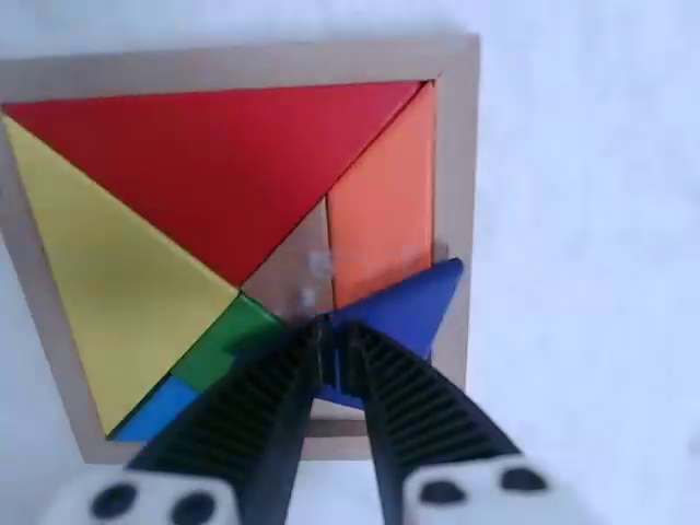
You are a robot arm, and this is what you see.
Measured from the camera, the yellow triangle at (x=109, y=272) is 138 millimeters away.
Along the camera's viewing axis, the square wooden tray at (x=456, y=163) is 124 millimeters out.
From the lens, the spot at pixel (x=289, y=243) is about 132 millimeters away.
Relative to the spot at pixel (x=281, y=433), the spot at pixel (x=547, y=151) is further back by 33 millimeters.
The camera sees the red triangle at (x=231, y=154) at a depth of 123 millimeters.
The distance between the lens and the spot at pixel (x=417, y=207) is 128 millimeters.
